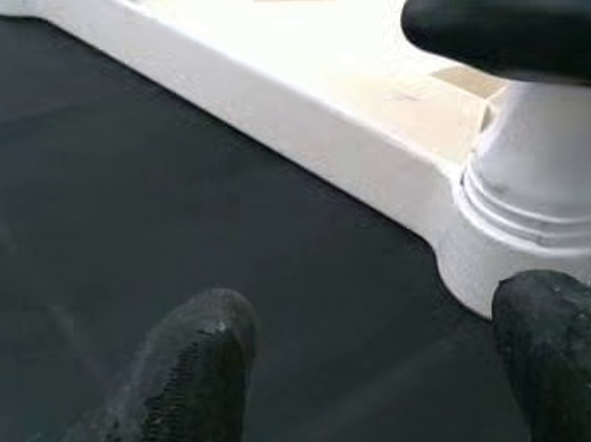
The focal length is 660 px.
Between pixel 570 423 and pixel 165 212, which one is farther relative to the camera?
pixel 165 212

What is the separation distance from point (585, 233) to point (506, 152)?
1.42 inches

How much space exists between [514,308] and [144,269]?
0.159 metres

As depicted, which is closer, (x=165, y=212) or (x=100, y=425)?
(x=100, y=425)

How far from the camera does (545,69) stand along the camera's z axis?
0.155 meters

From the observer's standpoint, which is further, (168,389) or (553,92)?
(553,92)

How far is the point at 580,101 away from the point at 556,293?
98mm

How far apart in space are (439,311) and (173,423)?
0.159 metres

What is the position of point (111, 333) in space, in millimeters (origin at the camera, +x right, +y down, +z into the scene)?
(-56, 35, 204)

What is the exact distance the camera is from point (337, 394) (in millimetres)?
187

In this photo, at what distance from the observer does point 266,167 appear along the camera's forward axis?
0.277 m

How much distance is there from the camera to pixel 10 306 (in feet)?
0.692

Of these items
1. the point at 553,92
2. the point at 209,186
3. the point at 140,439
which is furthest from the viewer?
the point at 209,186

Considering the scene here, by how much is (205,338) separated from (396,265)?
0.519ft

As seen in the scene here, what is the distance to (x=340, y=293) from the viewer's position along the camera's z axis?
22.0 centimetres

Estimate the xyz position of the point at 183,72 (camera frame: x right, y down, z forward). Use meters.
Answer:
(-0.052, -0.069, 0.308)

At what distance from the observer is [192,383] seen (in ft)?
0.244

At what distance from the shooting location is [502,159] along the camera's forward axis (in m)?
0.192

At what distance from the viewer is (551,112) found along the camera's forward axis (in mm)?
171

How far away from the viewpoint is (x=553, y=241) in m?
0.196

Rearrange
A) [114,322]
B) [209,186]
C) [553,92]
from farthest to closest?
[209,186]
[114,322]
[553,92]

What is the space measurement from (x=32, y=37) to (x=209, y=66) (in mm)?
127

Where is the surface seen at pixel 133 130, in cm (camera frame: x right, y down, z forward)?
(-7.2, -4.0, 29.6)
